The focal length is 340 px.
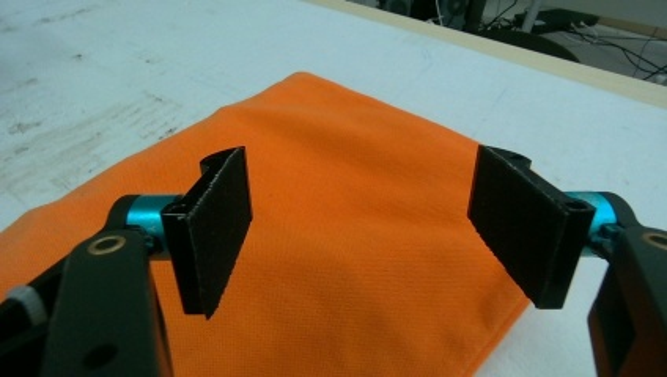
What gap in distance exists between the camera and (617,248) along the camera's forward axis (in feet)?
0.228

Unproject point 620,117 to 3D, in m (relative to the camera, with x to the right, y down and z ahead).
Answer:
(0.230, -0.057, 0.272)

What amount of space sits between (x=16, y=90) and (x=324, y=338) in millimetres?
351

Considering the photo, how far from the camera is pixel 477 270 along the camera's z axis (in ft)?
0.544

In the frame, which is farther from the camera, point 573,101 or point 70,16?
point 70,16

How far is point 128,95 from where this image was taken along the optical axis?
295 millimetres

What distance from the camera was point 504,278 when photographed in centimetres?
16.4

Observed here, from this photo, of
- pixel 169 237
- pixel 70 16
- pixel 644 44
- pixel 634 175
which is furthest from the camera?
pixel 644 44

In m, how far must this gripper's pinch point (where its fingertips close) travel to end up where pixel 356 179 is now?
0.090

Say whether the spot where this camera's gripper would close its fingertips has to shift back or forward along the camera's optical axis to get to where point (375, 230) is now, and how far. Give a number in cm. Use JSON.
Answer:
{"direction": "forward", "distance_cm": 7.0}

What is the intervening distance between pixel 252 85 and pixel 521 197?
0.870 ft

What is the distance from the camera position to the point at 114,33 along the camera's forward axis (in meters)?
0.379

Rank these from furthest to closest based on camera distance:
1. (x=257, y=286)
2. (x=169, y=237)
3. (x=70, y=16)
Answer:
(x=70, y=16), (x=257, y=286), (x=169, y=237)

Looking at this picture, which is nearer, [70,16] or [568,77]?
[568,77]

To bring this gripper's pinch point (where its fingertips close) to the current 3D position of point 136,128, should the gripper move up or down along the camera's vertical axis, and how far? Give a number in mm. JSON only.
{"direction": "up", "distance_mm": 53}

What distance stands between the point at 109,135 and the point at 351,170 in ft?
0.624

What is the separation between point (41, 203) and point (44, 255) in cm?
8.2

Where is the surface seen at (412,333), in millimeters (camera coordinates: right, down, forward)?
(36, 65, 152)

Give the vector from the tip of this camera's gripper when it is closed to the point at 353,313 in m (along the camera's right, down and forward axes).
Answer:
(0.000, 0.051, 0.045)

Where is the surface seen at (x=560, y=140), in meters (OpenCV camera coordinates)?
(0.169, -0.035, 0.252)

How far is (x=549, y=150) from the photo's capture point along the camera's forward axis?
9.66 inches

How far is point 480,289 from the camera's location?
0.162m

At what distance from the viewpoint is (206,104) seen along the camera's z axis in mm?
285

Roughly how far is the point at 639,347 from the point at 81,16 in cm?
55.4

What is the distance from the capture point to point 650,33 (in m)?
1.763

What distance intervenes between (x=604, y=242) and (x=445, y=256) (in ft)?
0.315

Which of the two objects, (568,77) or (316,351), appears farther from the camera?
(568,77)
